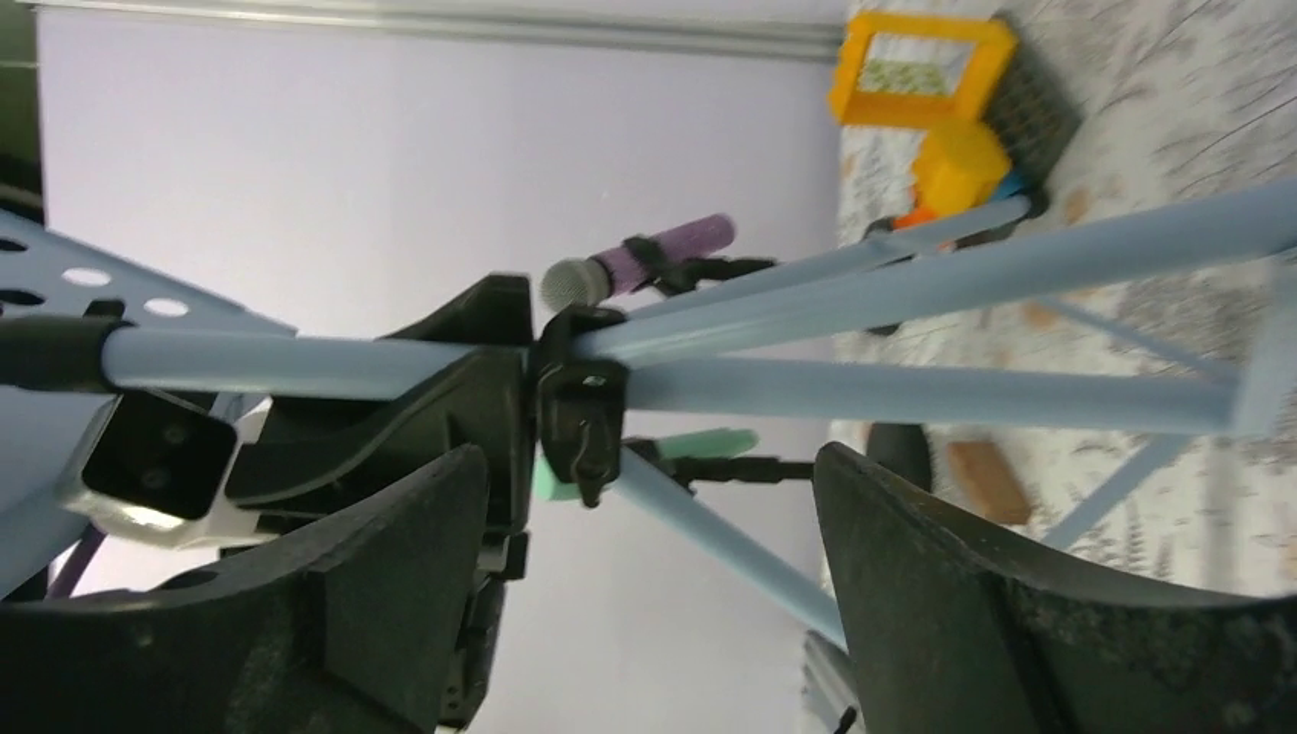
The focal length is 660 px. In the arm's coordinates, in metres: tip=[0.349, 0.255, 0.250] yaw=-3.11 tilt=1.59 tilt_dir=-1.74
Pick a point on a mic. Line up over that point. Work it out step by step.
Mic: at (583, 282)
Going straight down, the gripper lands: right of the image
Gap right in the image ≈ -0.176 m
Gap up in the image ≈ 0.365 m
Image right, in the arm's axes = (cos(yaw), sin(yaw)) = (cos(-3.11), sin(-3.11)) = (-1.000, -0.032)
Image up, in the arm's axes = (-sin(yaw), cos(yaw)) = (0.032, -1.000)
Move = gap right · image right + gap up · image up = -0.176 · (-1.000, -0.032) + 0.365 · (0.032, -1.000) = (0.188, -0.359) m
Goal = tip + move = (0.349, 0.255) + (0.188, -0.359) = (0.537, -0.104) m
Distance to move = √(0.188² + (-0.359)²) = 0.405 m
Already lined up (within 0.02 m)? 0.405 ≥ 0.02, so no
